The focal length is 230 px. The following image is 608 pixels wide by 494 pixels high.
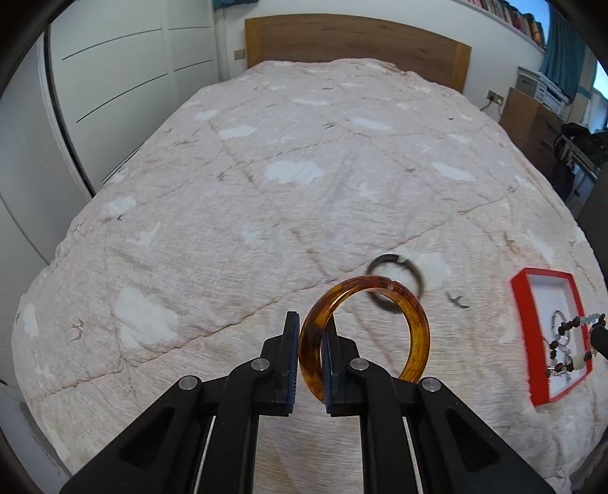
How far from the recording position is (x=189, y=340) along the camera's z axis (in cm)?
21.7

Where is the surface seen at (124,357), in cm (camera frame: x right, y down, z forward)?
(-22.0, 11.7, 19.7)

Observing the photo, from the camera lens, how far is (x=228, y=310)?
0.774 ft

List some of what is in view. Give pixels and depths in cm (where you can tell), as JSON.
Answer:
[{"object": "bedspread", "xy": [266, 213], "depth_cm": 32.7}, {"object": "wooden headboard", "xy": [353, 42]}, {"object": "amber bangle", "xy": [416, 334]}, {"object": "dark bangle", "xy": [414, 272]}]

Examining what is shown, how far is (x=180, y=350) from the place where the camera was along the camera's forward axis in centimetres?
21.0

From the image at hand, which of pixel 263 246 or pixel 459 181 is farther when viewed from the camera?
pixel 459 181

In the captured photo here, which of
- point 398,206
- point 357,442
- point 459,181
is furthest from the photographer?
point 459,181

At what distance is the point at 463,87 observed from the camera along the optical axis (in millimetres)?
1064

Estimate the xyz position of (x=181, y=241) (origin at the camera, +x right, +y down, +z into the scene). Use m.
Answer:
(-0.175, -0.024, 0.286)

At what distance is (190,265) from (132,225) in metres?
0.165

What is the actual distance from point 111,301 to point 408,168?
0.570 metres

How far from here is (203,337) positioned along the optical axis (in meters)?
0.219

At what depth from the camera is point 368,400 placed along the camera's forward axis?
60 millimetres

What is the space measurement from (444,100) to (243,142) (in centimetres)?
103.8

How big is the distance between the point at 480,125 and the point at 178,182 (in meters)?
1.180

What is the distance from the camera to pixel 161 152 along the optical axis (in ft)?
1.564

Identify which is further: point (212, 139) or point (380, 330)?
point (212, 139)

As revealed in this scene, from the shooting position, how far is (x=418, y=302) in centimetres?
12.3
